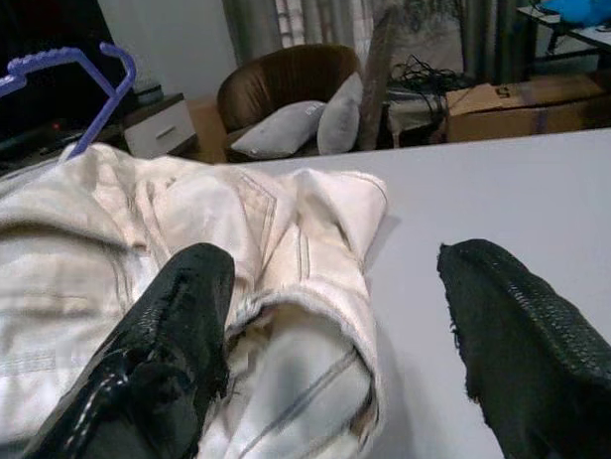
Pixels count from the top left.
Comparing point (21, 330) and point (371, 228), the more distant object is point (371, 228).
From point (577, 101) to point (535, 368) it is 52.8 inches.
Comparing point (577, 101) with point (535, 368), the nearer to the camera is point (535, 368).
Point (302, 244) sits 14.2 inches from the camera.
